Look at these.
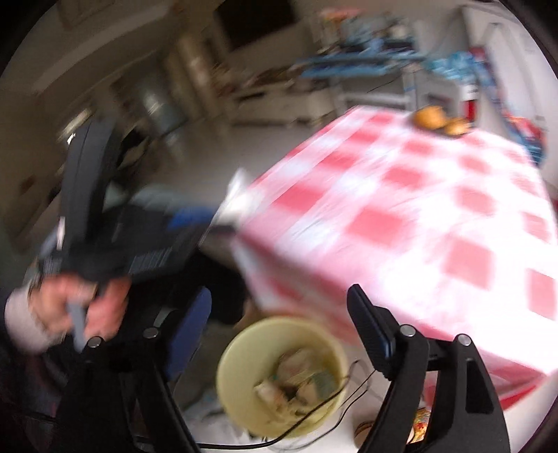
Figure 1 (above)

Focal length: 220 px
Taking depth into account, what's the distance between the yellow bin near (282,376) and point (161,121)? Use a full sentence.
The actual distance between the yellow bin near (282,376) and point (161,121) is close to 5.18 m.
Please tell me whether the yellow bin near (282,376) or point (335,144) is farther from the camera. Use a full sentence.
Of the two, the yellow bin near (282,376) and point (335,144), the farther is the yellow bin near (282,376).
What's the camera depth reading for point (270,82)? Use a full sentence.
Point (270,82) is at a depth of 1.63 m.
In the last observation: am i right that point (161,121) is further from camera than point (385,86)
Yes
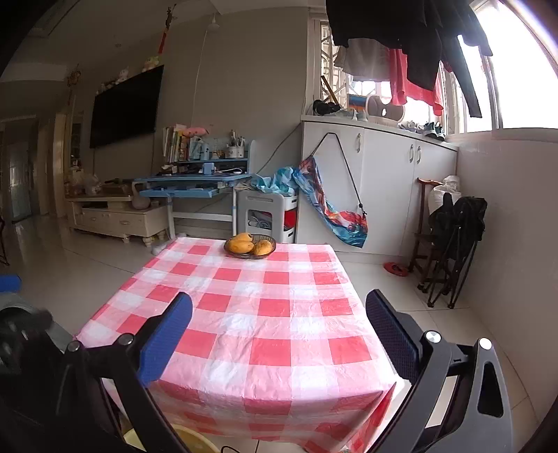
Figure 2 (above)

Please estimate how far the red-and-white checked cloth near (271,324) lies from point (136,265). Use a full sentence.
Measured in 3D, the distance from the red-and-white checked cloth near (271,324) to point (136,265) is 1.40 m.
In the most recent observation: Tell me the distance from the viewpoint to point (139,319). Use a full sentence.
Relative to the camera, point (139,319) sits at a depth of 0.29 m.
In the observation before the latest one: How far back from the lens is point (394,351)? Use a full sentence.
Along the camera's viewing axis, point (394,351) is 0.07 m out.
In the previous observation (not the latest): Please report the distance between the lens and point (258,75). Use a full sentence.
From where the picture was taken, point (258,75) is about 1.84 m away.
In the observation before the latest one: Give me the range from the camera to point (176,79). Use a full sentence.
The depth of point (176,79) is 3.22 m.
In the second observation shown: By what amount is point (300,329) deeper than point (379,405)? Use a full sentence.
The camera's distance to point (300,329) is greater than its distance to point (379,405) by 0.12 m.
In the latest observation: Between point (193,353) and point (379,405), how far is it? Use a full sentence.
Taking depth into account, point (379,405) and point (193,353) are 0.27 m apart.
